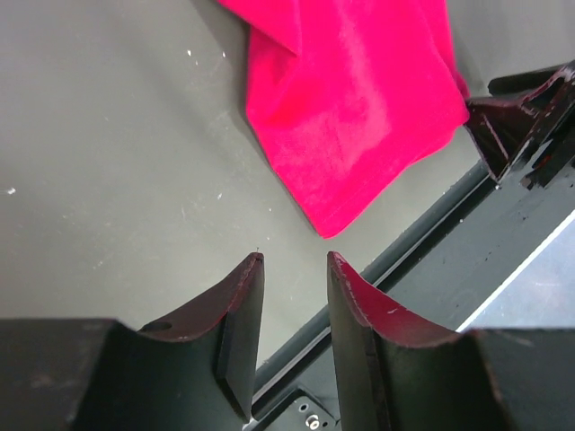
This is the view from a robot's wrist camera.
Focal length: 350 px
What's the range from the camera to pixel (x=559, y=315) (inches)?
Roughly 18.8 inches.
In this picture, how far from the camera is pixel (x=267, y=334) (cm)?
About 30.1 centimeters from the camera.
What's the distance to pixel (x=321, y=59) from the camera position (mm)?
The camera is 231 millimeters from pixel (x=321, y=59).
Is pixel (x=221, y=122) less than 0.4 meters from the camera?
yes
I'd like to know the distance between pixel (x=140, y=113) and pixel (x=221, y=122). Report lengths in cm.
My estimate is 4.9 centimeters.
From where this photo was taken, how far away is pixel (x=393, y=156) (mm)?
Maybe 276 millimeters.
